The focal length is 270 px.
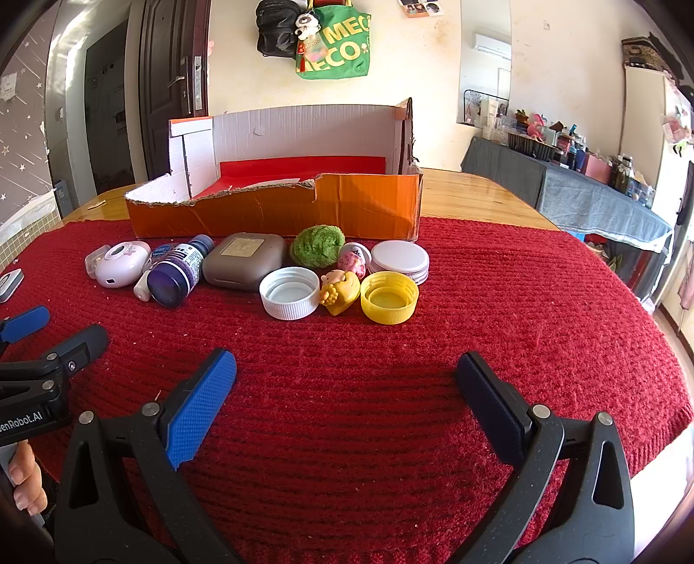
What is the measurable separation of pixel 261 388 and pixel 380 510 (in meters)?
0.07

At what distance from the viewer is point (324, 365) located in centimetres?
11.7

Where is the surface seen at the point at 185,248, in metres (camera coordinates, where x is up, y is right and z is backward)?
(0.022, -0.105, -0.157)

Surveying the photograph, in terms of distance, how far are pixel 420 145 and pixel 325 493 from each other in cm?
138.3

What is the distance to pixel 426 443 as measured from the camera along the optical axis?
0.09 metres

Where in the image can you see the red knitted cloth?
(520, 303)

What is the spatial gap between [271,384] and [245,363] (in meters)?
0.02

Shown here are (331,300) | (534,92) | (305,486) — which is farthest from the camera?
(534,92)

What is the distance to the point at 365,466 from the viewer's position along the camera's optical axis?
0.08 metres

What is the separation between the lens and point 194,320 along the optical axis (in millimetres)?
137

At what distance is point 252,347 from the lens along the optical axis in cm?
12.3

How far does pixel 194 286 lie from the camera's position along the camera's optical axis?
0.531 feet

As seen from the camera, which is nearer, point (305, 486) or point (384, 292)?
point (305, 486)

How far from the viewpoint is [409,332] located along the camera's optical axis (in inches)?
5.27

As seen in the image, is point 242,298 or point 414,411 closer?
point 414,411

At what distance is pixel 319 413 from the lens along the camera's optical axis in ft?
0.32

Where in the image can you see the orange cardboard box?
(277, 212)

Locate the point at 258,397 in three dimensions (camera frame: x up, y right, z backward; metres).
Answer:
(-0.048, -0.035, -0.102)

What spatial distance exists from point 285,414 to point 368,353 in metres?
0.05
